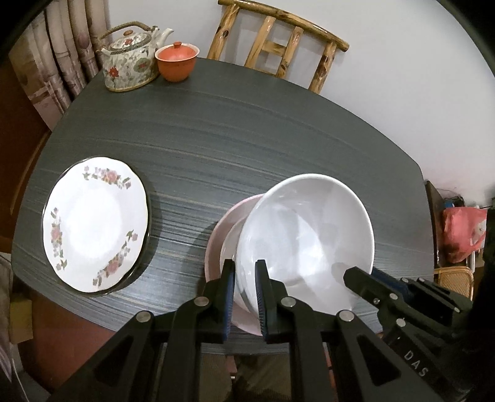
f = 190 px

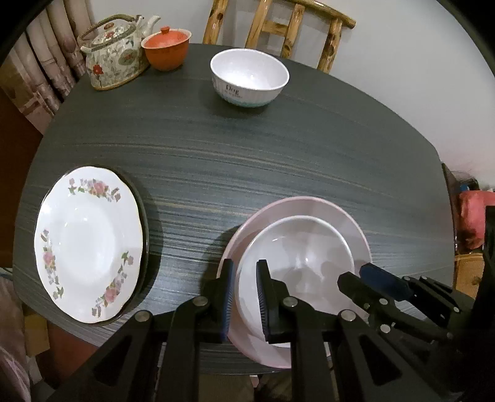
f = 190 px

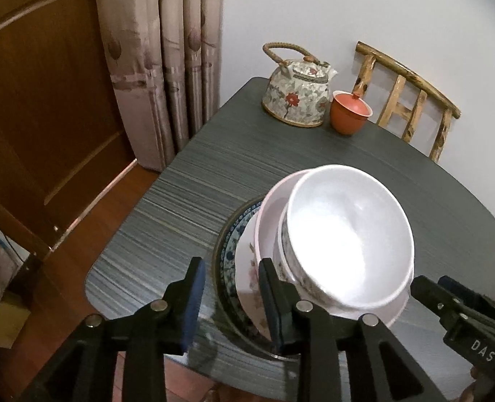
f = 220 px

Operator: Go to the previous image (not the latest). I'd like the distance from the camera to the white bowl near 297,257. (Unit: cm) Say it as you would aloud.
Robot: eighteen centimetres
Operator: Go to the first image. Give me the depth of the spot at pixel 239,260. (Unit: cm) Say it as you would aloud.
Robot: ten centimetres
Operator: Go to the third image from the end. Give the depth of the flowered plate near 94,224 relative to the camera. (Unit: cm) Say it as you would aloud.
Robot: twenty centimetres
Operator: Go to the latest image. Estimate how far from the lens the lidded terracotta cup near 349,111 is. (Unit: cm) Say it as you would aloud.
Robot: thirty-six centimetres
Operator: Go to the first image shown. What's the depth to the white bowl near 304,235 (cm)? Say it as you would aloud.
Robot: seventeen centimetres
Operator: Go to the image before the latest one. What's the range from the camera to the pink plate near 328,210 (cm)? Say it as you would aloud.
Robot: sixteen centimetres
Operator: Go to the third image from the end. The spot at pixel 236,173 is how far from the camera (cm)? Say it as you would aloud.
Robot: twenty-nine centimetres
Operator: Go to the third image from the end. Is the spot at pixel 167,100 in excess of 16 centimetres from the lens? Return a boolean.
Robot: true
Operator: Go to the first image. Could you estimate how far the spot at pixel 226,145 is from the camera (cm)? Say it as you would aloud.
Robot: thirty centimetres
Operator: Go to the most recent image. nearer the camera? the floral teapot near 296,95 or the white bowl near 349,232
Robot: the white bowl
